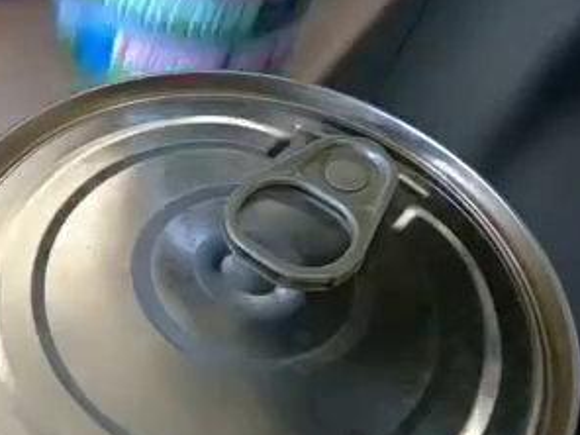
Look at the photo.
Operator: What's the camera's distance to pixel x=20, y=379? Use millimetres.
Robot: 68 mm
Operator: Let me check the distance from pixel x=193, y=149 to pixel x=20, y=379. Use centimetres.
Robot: 4.0 cm
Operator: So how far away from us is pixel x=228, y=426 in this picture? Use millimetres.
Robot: 72 mm
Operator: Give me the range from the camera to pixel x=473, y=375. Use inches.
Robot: 3.2 in
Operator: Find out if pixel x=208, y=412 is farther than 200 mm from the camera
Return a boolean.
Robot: false
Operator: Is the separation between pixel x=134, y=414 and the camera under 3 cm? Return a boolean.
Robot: false
